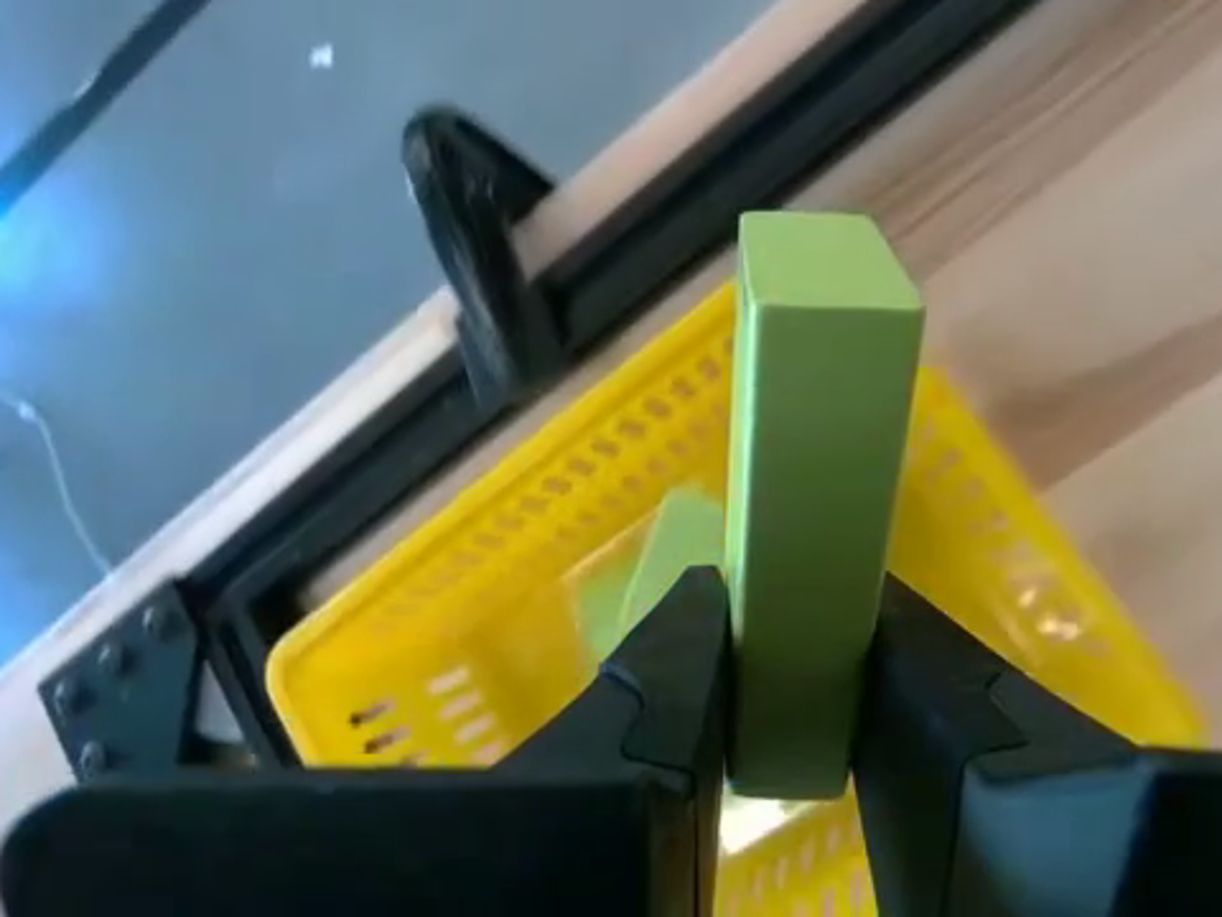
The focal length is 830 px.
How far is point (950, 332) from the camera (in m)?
0.200
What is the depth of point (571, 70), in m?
1.228
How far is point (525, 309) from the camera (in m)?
0.203
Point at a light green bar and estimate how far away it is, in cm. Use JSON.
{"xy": [810, 485], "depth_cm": 7.6}
